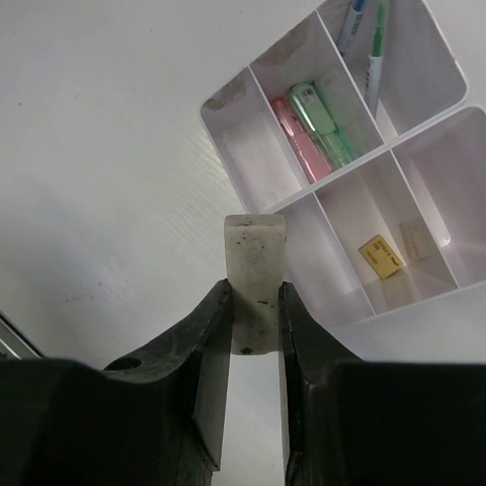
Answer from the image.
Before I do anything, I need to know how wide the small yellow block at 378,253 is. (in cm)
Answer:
2.1 centimeters
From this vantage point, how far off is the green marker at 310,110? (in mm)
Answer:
329 millimeters
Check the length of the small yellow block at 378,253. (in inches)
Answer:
1.3 inches
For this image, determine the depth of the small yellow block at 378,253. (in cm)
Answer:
33.4 centimeters
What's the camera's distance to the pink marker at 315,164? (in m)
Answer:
0.335 meters
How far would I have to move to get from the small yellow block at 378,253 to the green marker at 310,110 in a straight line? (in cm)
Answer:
13.2 centimeters
